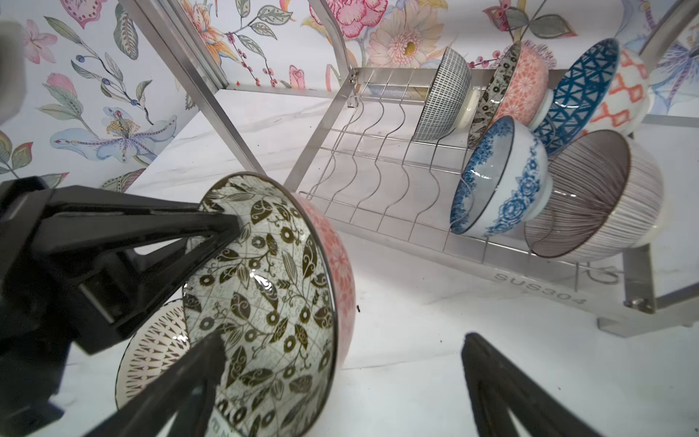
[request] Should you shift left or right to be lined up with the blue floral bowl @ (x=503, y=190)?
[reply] right
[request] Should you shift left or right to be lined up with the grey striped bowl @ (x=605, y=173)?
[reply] right
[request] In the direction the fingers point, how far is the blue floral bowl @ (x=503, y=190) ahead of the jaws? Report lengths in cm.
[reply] 11.9cm
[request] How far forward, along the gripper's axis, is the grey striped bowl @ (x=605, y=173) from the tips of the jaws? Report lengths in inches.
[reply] 5.8in
